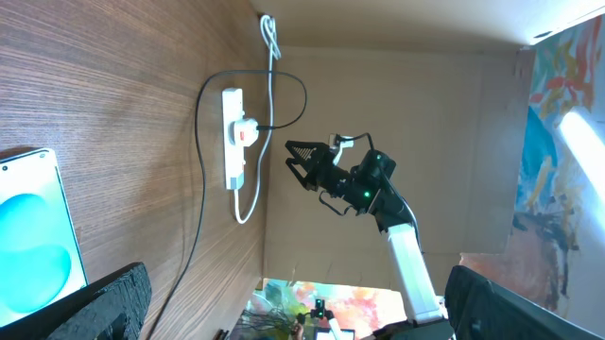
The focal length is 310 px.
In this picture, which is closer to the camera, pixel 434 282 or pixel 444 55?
pixel 444 55

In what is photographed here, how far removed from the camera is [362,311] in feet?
8.100

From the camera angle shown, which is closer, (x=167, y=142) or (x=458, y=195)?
(x=167, y=142)

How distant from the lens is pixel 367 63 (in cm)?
93.6

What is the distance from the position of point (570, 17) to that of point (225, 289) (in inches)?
38.56

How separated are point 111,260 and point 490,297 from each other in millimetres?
349

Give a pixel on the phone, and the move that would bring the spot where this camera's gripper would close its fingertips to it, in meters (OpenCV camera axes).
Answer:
[34,235], offset (-0.196, 0.014, 0.127)

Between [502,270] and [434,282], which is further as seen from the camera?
[502,270]

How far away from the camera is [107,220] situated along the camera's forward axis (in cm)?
30.5

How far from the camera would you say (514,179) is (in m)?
0.949

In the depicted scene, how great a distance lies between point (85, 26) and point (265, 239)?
2.886 feet

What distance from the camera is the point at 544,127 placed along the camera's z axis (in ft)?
7.402

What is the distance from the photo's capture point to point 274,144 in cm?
100.5

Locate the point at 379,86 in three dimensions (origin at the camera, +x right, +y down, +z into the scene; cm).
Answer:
(23.5, -26.1, 94.3)

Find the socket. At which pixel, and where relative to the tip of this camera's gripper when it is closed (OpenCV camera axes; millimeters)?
[229,137], offset (-143, -99, 501)

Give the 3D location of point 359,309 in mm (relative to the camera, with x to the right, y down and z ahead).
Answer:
(456, 1118, 2470)

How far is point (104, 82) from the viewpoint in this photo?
0.935 ft

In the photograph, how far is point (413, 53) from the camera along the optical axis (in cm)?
92.2

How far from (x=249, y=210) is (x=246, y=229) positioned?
0.164 feet
